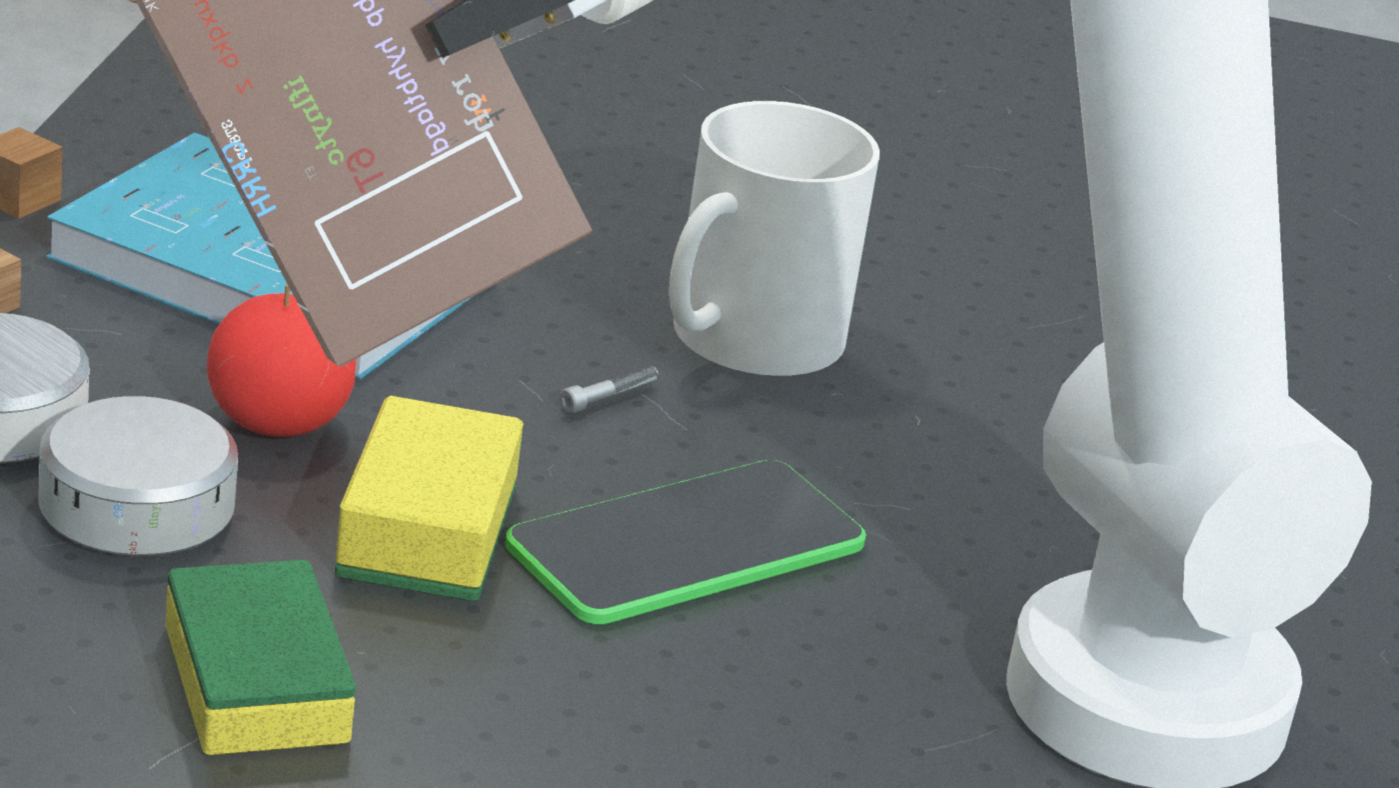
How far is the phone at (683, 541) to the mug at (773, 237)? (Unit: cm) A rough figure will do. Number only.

19

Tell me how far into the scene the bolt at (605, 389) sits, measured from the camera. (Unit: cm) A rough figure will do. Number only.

149

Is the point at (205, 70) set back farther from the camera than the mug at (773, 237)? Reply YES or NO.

NO

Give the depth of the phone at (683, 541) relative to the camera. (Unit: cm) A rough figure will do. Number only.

139

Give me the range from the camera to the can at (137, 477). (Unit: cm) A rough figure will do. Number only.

132

